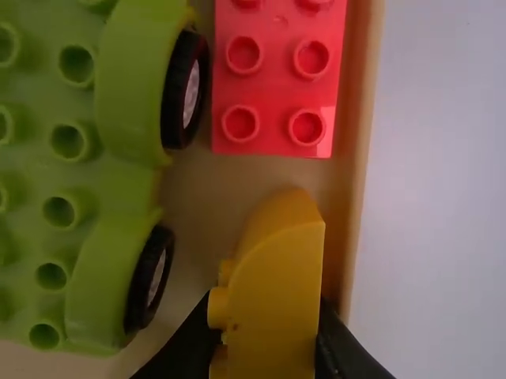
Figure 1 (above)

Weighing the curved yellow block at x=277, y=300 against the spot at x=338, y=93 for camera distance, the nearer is the curved yellow block at x=277, y=300.
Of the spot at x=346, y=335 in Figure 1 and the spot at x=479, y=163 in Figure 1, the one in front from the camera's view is the spot at x=346, y=335 in Figure 1.
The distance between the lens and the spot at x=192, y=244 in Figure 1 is 9.6 cm.
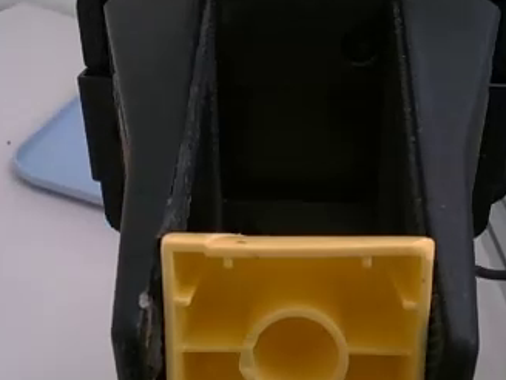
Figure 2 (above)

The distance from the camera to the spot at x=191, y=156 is 8.9 cm.
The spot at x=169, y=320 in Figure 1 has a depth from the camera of 10.2 cm.
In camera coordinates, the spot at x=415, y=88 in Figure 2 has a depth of 9.6 cm.
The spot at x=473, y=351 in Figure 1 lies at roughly 10.5 cm from the camera.
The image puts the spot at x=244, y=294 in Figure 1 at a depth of 6.6 cm.
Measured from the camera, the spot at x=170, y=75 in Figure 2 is 9.9 cm away.
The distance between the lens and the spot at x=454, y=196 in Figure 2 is 8.0 cm.
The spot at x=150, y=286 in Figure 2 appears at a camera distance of 7.2 cm.
